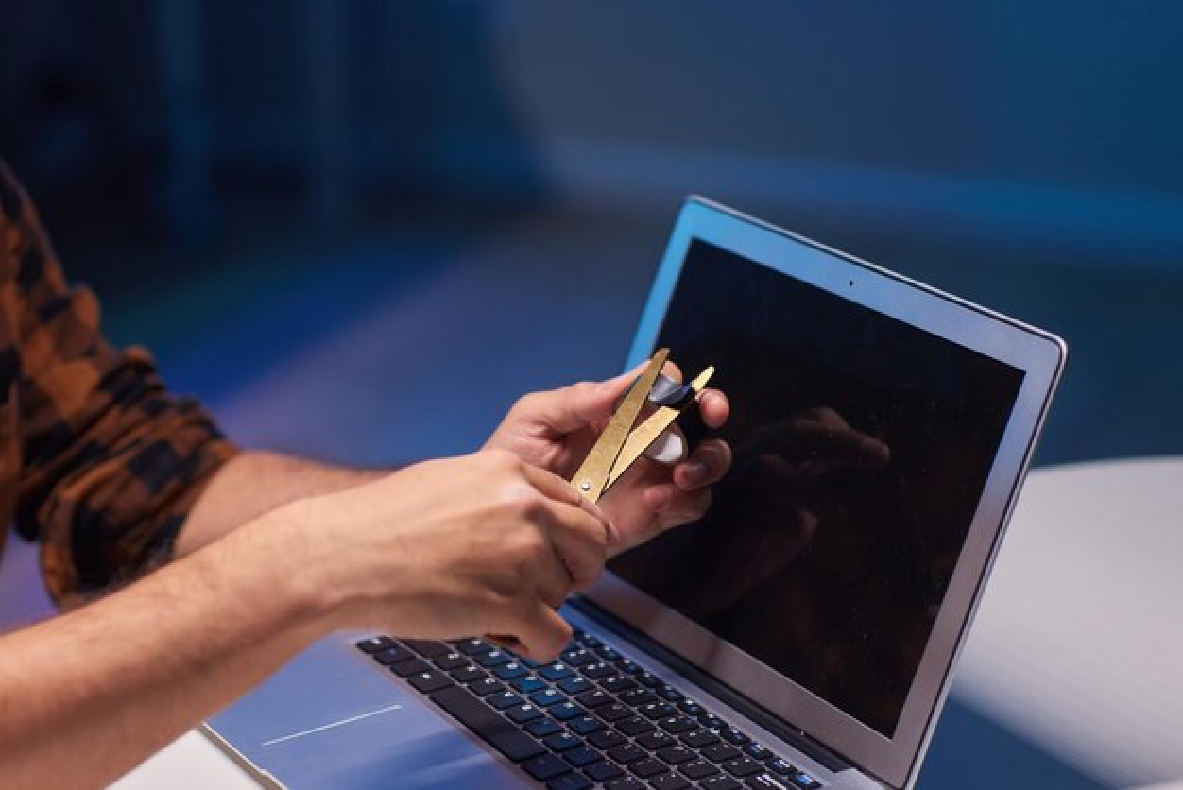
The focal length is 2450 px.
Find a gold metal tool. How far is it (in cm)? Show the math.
Location: (628, 435)
Edge pixels: (581, 492), (707, 367)
Span in the image = √((707 − 581)² + (492 − 367)²) = 177 px
Real span ≈ 7.8 cm
Distance = focal length × real span / span in the image = 2450 × 7.8 / 177 = 108.0 cm
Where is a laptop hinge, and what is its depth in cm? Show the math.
Location: (715, 686)
Edge pixels: (571, 600), (851, 766)
Span in the image = √((851 − 571)² + (766 − 600)²) = 326 px
Real span ≈ 14.6 cm
Distance = focal length × real span / span in the image = 2450 × 14.6 / 326 = 109.7 cm
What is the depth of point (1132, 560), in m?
1.26
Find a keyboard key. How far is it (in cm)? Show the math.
Location: (488, 724)
Edge pixels: (435, 692), (537, 755)
Span in the image = √((537 − 435)² + (755 − 692)²) = 120 px
Real span ≈ 5.2 cm
Distance = focal length × real span / span in the image = 2450 × 5.2 / 120 = 106.2 cm
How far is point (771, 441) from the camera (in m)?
1.13
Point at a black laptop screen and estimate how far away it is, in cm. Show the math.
Location: (826, 479)
Edge pixels: (807, 286), (849, 713)
Span in the image = √((849 − 807)² + (713 − 286)²) = 429 px
Real span ≈ 19.2 cm
Distance = focal length × real span / span in the image = 2450 × 19.2 / 429 = 109.7 cm
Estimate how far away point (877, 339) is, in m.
1.09
